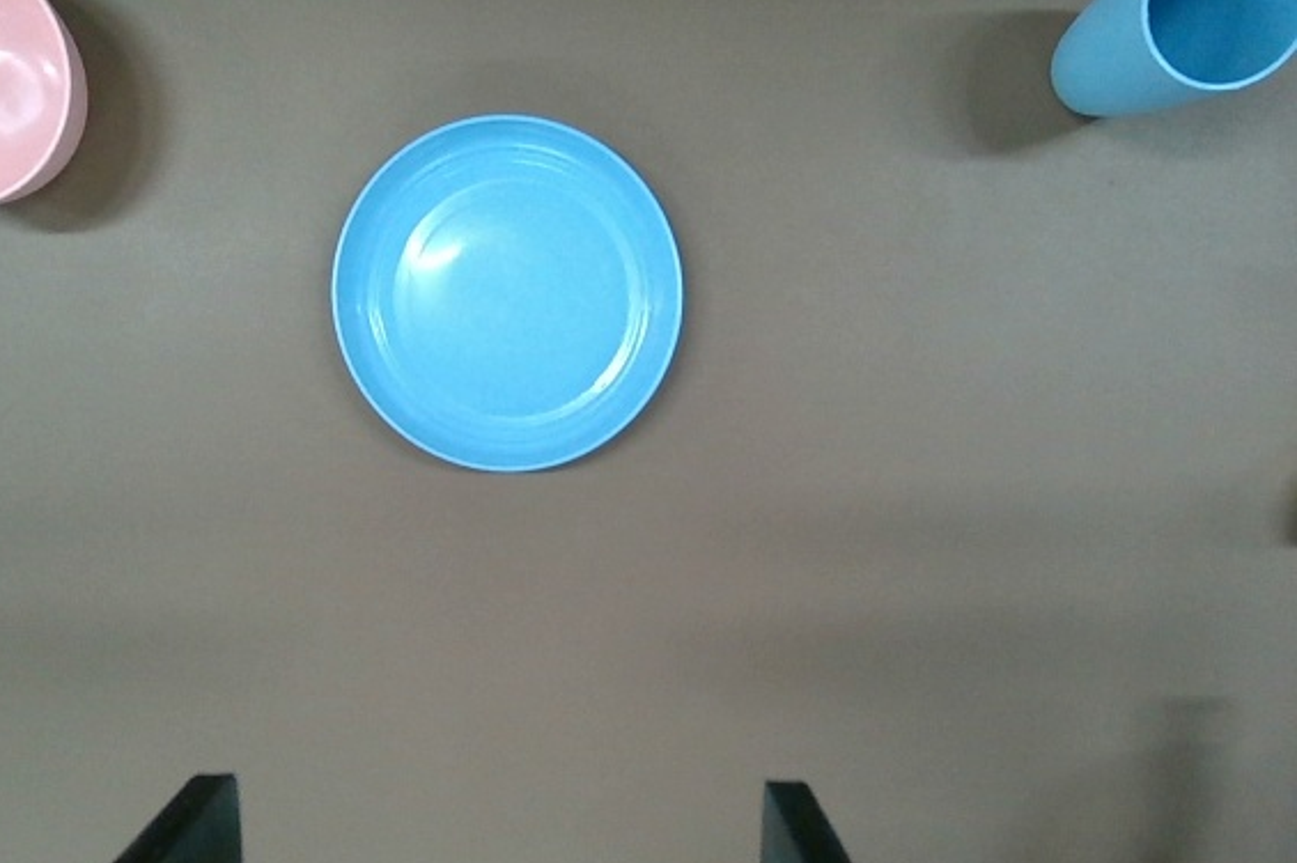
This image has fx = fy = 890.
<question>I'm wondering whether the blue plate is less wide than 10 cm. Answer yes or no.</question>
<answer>no</answer>
